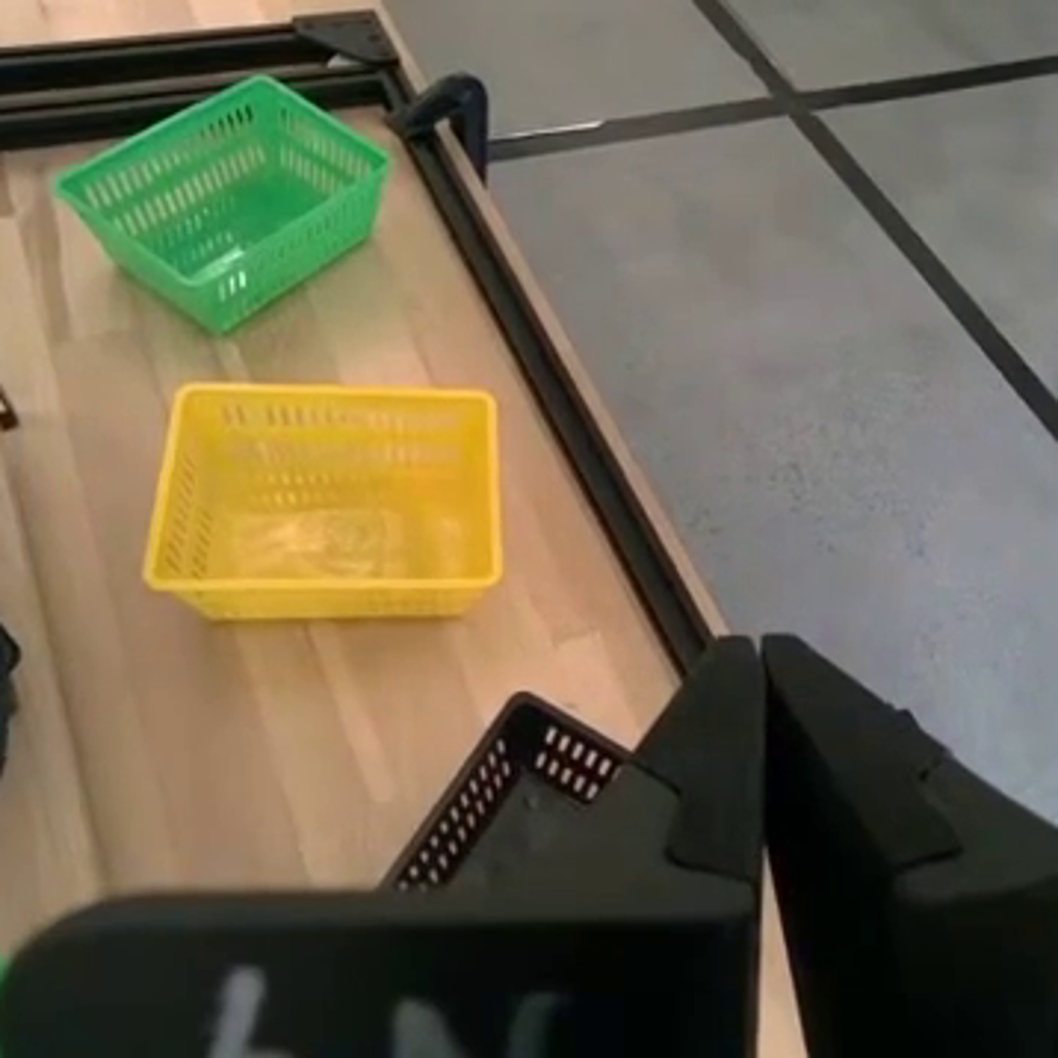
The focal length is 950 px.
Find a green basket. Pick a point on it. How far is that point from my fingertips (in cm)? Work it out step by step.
Where the fingertips would meet: pixel (765, 683), depth ≈ 10.9 cm
Green basket: pixel (234, 196), depth ≈ 59.9 cm
Ahead = object depth - fingertip depth = 59.9 - 10.9 = 49.0 cm
Right of the fingertips ≈ -28.9 cm
Down from the fingertips ≈ -22.5 cm
Total distance = sqrt(ahead^2 + right^2 + down^2) = sqrt(49.0^2 + (-28.9)^2 + (-22.5)^2) = 61.2 cm
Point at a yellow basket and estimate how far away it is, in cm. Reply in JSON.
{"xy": [326, 512], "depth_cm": 49.7}
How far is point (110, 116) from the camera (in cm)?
61.1
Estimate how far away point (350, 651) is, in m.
0.458
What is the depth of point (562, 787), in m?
0.435
